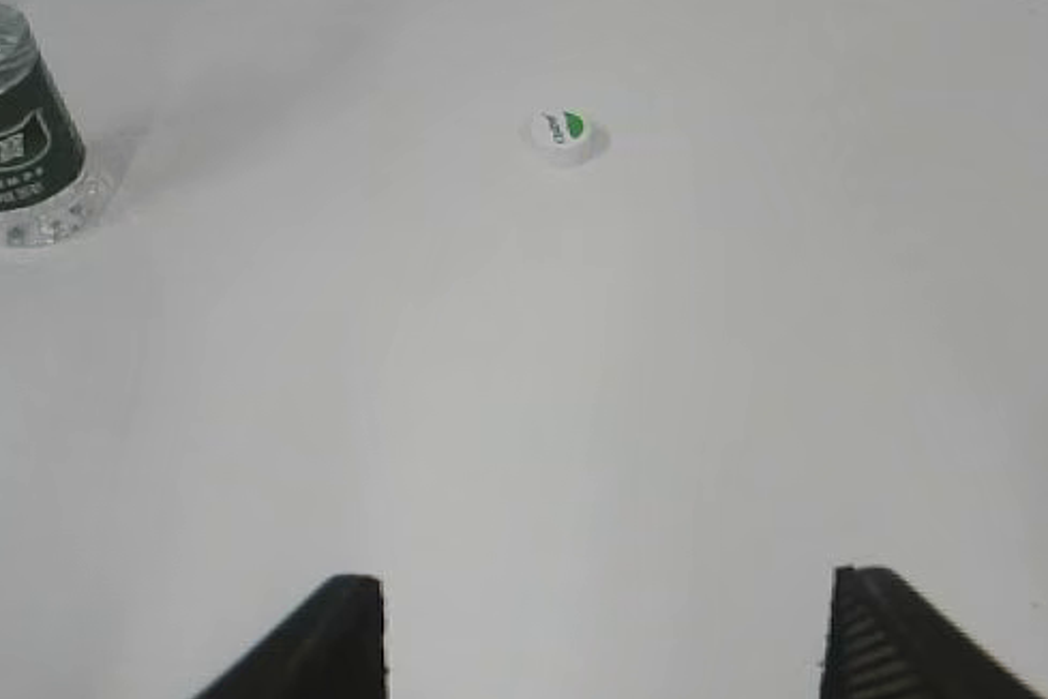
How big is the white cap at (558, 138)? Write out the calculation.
Physical size ≈ 3.2 cm
Endpoints: (530, 138), (592, 138)
Size in pixels = 592 - 530 = 62 px
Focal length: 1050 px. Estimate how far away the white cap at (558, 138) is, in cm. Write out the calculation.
Depth = focal length * physical size / size in pixels = 1050 * 3.2 / 62 = 54.2 cm
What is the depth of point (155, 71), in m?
0.570
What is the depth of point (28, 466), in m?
0.417
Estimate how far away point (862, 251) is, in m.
0.502
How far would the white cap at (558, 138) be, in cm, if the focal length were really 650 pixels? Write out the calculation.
Depth = focal length * physical size / size in pixels = 650 * 3.2 / 62 = 33.5 cm
